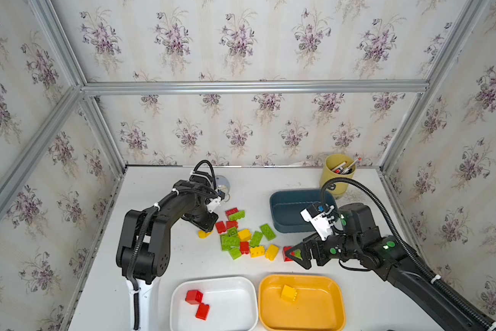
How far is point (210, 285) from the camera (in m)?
0.861
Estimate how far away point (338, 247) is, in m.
0.652
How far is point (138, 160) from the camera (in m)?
1.246
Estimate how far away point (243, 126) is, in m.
1.166
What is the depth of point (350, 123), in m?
1.152
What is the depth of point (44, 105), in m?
0.813
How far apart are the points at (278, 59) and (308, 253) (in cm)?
67.9
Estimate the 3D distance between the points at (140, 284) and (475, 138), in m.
0.998
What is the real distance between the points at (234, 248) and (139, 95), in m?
0.673
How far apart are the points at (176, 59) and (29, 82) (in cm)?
43.8
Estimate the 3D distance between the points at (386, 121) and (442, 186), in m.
0.332
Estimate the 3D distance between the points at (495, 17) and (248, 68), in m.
0.710
